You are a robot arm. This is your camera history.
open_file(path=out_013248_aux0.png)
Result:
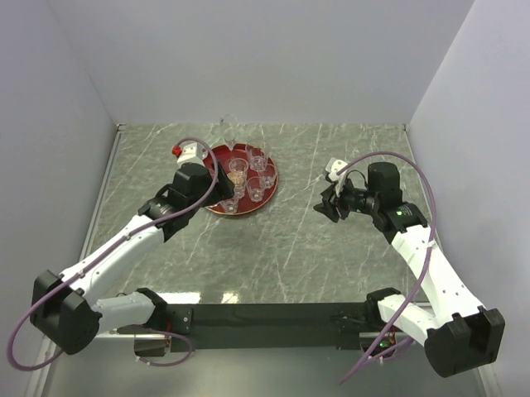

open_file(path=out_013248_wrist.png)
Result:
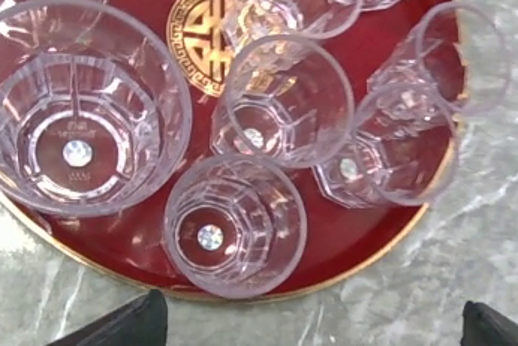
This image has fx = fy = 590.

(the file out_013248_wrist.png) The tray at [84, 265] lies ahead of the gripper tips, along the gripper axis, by 3.9 in.
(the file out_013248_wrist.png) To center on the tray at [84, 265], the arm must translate left.
